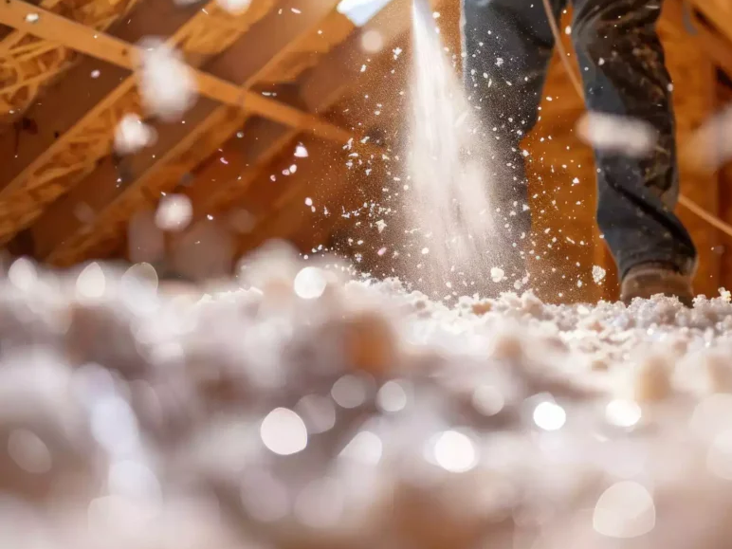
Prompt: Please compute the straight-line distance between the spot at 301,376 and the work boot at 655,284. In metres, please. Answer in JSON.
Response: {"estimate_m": 1.17}

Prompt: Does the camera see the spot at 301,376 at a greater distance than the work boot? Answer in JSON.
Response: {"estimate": false}

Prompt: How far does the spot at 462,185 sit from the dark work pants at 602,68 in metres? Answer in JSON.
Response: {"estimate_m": 0.69}

